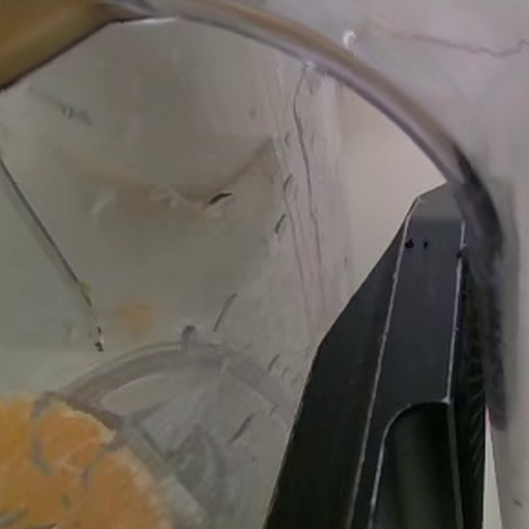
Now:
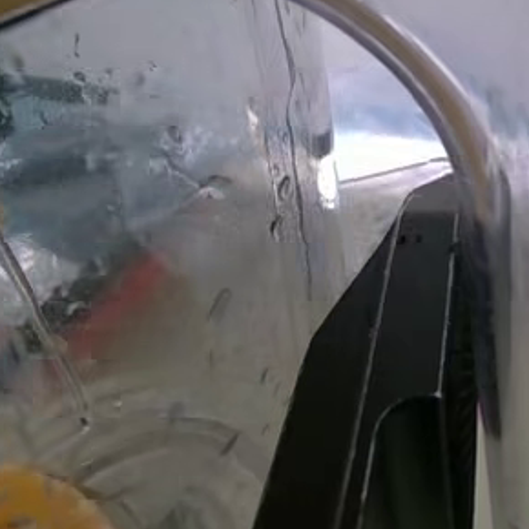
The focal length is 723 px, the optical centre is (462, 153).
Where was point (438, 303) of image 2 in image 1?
on the gripper
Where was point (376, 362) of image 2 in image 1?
on the gripper
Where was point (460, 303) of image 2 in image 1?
on the gripper
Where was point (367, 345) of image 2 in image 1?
on the gripper
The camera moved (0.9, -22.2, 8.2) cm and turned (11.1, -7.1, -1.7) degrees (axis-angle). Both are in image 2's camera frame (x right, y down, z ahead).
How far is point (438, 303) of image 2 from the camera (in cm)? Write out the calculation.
Same point in image 1: it moves with the camera, so can't triangulate
Estimated depth ≈ 6.7 cm
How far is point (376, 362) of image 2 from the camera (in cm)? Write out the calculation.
Same point in image 1: it moves with the camera, so can't triangulate
Estimated depth ≈ 6.2 cm
